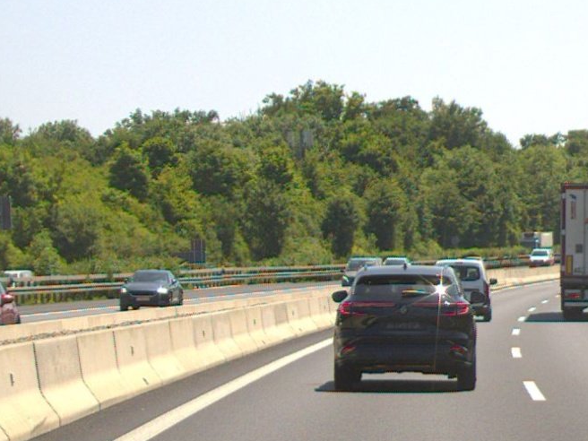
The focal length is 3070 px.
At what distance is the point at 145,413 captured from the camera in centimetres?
3156

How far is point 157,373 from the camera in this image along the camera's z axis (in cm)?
3730

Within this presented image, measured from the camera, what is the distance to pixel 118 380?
33.2 meters

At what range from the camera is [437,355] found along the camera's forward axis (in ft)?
123

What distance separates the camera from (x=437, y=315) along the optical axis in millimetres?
37390

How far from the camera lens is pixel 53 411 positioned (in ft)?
91.0

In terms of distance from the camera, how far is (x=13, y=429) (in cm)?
2504
